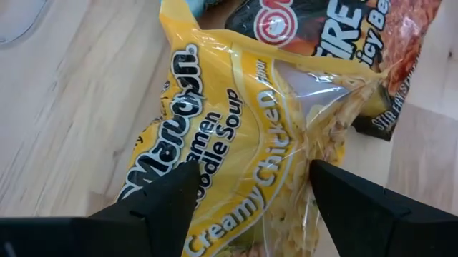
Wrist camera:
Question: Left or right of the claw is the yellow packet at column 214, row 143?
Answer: left

